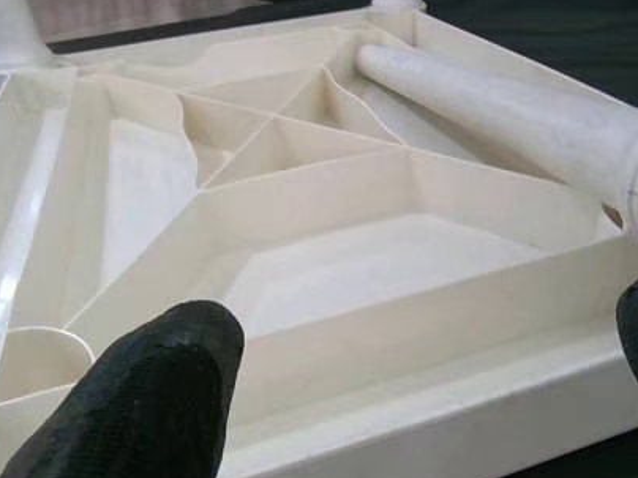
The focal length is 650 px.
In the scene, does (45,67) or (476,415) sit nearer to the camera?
(476,415)

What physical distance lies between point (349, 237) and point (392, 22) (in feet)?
1.188

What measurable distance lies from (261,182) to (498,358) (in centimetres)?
14.8

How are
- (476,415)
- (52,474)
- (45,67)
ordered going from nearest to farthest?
1. (52,474)
2. (476,415)
3. (45,67)

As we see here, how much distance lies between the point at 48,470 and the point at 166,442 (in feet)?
0.043

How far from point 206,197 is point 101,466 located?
245 mm

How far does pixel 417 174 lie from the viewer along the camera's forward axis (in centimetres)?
31.6

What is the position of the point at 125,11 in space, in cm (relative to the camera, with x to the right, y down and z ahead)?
(-38.4, -45.7, 136.1)

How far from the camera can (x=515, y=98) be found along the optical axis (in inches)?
11.78

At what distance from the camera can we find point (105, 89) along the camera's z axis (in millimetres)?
526

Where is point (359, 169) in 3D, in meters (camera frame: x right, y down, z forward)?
(0.020, -0.034, 0.317)

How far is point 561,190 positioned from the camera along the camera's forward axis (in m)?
0.259

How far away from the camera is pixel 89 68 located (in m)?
0.560

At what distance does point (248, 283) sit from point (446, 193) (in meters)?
0.102

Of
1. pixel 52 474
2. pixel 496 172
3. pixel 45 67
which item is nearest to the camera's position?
pixel 52 474

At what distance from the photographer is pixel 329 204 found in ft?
1.047

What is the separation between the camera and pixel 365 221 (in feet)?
1.062

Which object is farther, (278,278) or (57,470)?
(278,278)

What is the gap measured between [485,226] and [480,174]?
0.026 metres

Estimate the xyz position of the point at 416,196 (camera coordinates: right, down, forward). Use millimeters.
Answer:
(49, -21, 322)

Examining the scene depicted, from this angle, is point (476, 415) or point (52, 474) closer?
point (52, 474)

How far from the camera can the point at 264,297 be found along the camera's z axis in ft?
0.930

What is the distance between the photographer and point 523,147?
0.936 feet
